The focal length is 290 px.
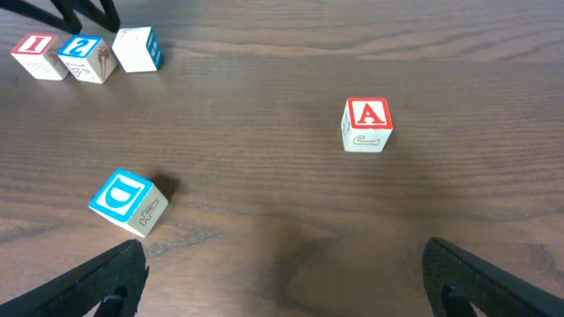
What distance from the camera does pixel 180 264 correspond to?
0.183 meters

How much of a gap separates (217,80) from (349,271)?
0.199 metres

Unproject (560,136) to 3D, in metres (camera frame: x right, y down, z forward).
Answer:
(0.227, -0.017, 0.229)

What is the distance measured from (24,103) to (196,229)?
0.213 meters

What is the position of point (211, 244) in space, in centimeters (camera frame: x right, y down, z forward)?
(-4.5, 5.8, 19.0)

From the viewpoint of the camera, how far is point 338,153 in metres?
0.225

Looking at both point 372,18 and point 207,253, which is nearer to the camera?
point 207,253

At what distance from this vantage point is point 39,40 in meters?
0.258

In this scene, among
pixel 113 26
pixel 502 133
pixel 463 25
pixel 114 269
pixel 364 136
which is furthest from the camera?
pixel 463 25

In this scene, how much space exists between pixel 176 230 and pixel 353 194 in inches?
4.99

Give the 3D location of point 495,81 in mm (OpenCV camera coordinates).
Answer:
(201, -71, 263)

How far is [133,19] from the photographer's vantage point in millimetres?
324

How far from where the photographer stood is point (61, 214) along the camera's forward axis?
202 mm

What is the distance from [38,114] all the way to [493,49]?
1.437 feet

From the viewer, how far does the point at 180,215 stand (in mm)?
201

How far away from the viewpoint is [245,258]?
184mm

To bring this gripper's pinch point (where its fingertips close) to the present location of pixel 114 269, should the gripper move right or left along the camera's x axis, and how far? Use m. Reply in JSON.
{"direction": "left", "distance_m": 0.045}

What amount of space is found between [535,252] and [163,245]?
24.3 cm

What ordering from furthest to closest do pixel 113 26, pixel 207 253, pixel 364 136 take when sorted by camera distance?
1. pixel 113 26
2. pixel 364 136
3. pixel 207 253

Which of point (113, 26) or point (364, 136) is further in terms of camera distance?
point (113, 26)

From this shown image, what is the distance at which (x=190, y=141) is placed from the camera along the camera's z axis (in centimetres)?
23.4

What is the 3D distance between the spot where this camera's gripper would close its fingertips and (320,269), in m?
0.096

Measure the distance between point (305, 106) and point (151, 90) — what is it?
14.4cm

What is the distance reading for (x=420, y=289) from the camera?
0.173 metres

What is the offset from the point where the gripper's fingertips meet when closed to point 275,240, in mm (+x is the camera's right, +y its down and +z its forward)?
(-2, 21, 95)

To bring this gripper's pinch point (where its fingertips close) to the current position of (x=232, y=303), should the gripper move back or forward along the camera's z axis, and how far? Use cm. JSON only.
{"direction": "forward", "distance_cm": 7.6}

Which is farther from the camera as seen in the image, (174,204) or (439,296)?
(174,204)
